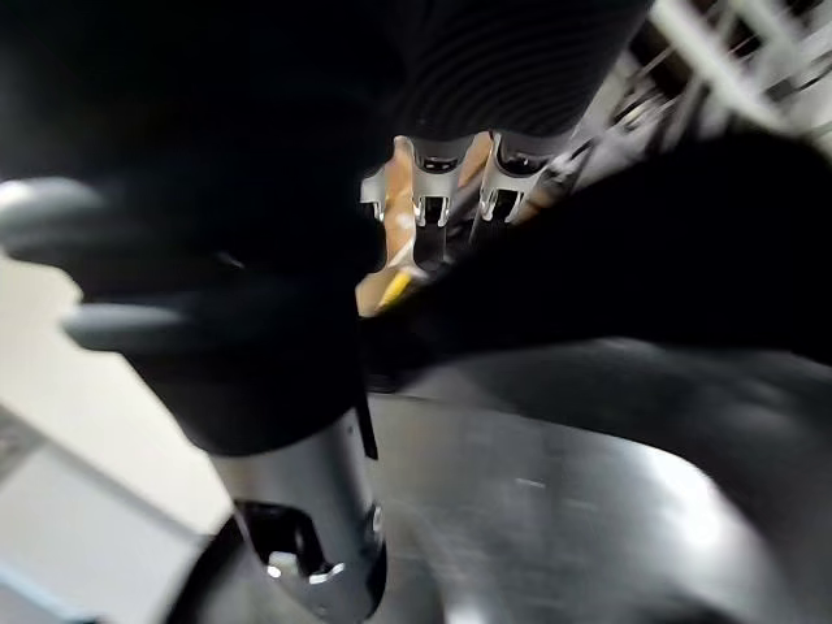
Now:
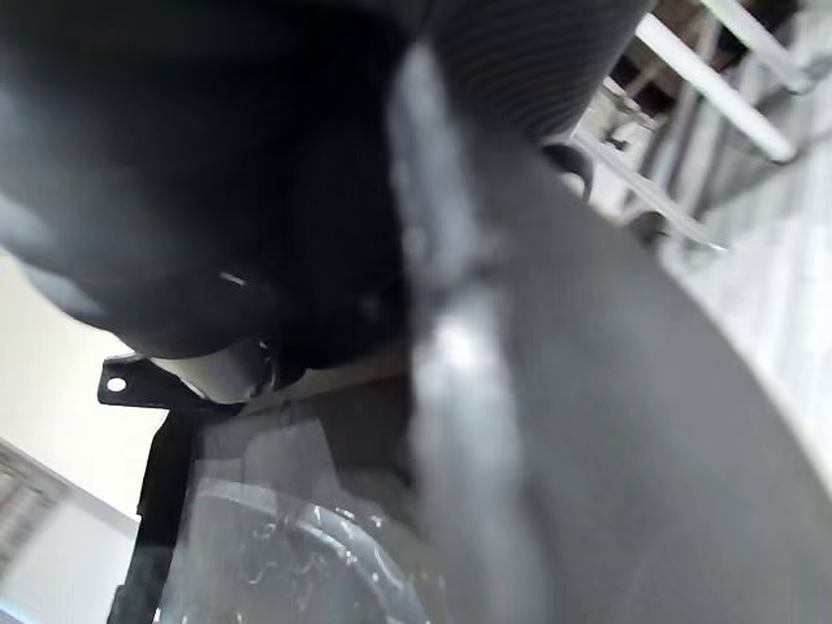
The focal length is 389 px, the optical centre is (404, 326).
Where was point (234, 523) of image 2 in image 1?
hidden
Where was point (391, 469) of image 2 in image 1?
hidden
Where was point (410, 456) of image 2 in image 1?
hidden
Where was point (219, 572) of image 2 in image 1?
hidden
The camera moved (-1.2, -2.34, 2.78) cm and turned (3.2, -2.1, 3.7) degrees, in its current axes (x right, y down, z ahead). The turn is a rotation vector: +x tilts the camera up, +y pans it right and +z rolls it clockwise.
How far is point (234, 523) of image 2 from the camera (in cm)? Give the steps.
Match in image 1: hidden, so can't triangulate
Depth by eye ≈ 12.0 cm
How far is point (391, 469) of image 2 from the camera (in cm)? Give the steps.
Match in image 1: hidden, so can't triangulate
Depth by eye ≈ 9.2 cm
